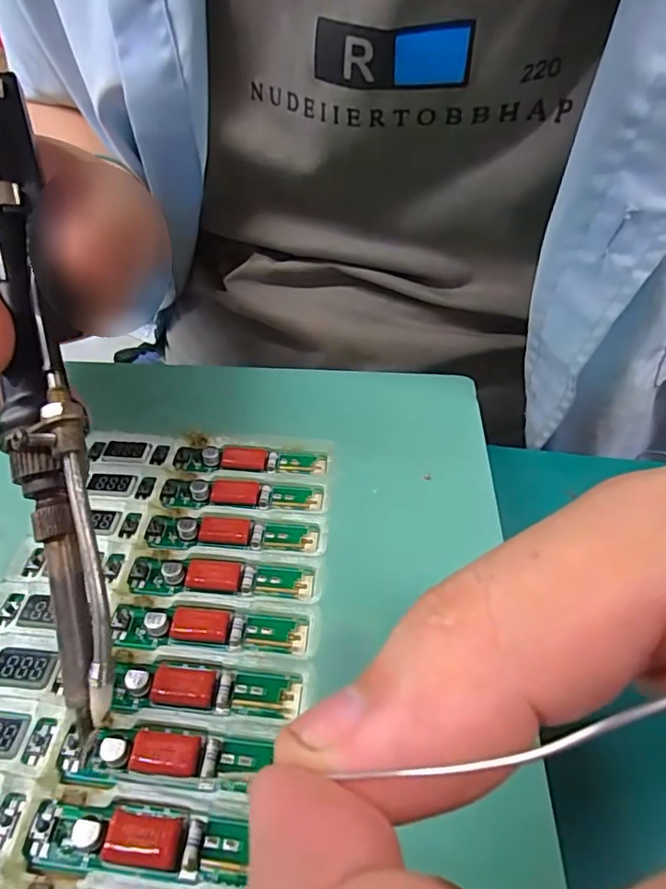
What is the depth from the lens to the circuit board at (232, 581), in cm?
17.2
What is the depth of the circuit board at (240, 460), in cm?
21.0
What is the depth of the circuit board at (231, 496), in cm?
19.7
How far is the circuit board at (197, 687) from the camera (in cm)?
14.8
